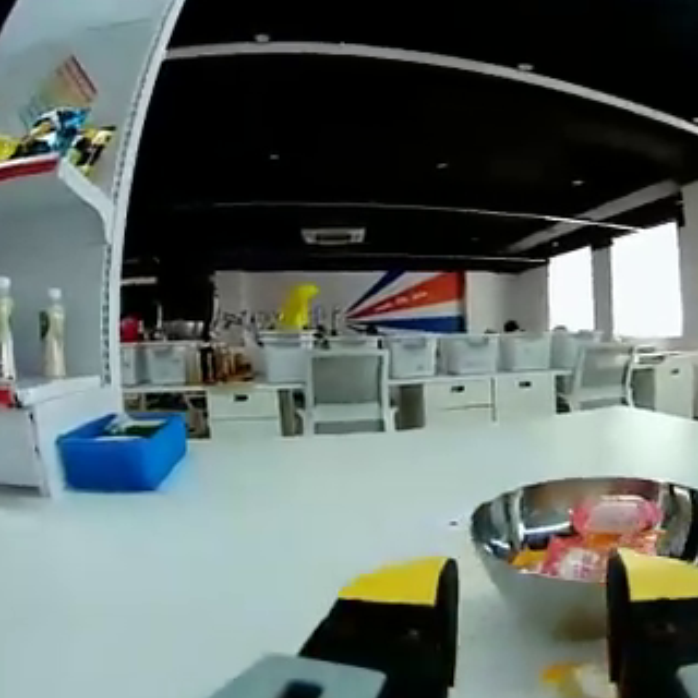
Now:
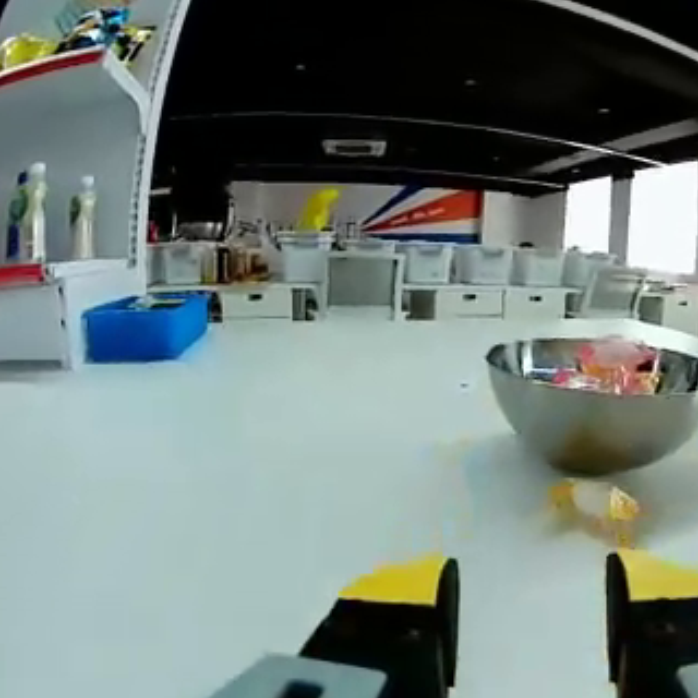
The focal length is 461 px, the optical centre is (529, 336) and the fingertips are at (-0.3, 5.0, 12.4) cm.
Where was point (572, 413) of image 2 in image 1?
[568, 597]
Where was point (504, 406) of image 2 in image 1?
[496, 580]
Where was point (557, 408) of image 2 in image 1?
[552, 591]
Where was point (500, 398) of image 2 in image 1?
[490, 572]
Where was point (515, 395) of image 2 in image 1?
[506, 575]
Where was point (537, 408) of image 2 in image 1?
[529, 593]
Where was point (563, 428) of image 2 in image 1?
[559, 611]
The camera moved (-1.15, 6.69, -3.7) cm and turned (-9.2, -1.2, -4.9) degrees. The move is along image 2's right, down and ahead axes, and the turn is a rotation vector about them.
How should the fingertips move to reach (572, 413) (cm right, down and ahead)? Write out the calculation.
Match in image 1: (568, 597)
Lens distortion: too large to triangulate
Estimated depth ~ 30.0 cm
Right of the camera = (x - centre x) * depth / focal length = (572 - 529) * 30.0 / 461 = 2.8 cm
Down from the camera = (y - centre y) * depth / focal length = (413 - 336) * 30.0 / 461 = 5.0 cm
Offset = (right, down, depth) - fingertips = (2.8, 5.0, 30.0) - (-0.3, 5.0, 12.4) = (3.1, 0.0, 17.6) cm
Between the fingers? no
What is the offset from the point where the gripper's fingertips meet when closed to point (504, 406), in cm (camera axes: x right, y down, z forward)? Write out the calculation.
Match in image 1: (496, 580)
Lens distortion: too large to triangulate
Estimated depth ~ 34.8 cm
Right of the camera = (x - centre x) * depth / focal length = (504 - 529) * 34.8 / 461 = -1.9 cm
Down from the camera = (y - centre y) * depth / focal length = (406 - 336) * 34.8 / 461 = 5.3 cm
Offset = (right, down, depth) - fingertips = (-1.9, 5.3, 34.8) - (-0.3, 5.0, 12.4) = (-1.6, 0.3, 22.4) cm
Between the fingers? no
